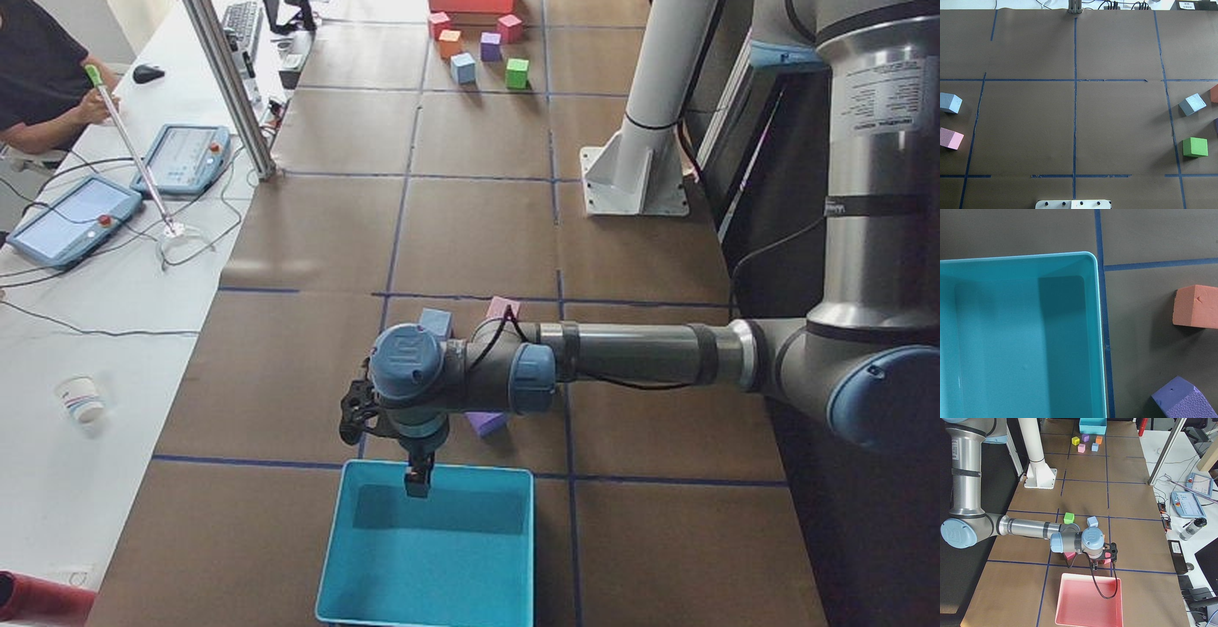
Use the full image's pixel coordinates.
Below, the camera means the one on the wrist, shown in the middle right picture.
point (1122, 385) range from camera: 0.360 m.
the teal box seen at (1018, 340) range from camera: 0.352 m.
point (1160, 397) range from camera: 0.344 m.
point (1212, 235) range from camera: 0.356 m.
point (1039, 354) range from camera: 0.354 m.
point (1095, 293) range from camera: 0.259 m.
